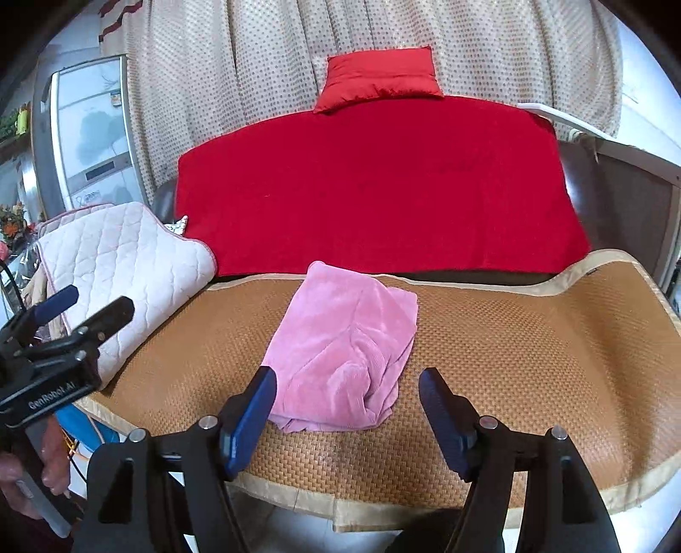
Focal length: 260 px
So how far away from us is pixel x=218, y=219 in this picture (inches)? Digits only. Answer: 31.5
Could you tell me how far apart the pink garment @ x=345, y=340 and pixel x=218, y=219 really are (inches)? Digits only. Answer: 27.9
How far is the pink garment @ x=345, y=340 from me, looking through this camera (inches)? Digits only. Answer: 13.3
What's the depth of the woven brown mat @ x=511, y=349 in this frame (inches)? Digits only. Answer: 15.4
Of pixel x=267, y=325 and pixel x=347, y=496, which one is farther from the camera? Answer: pixel x=267, y=325
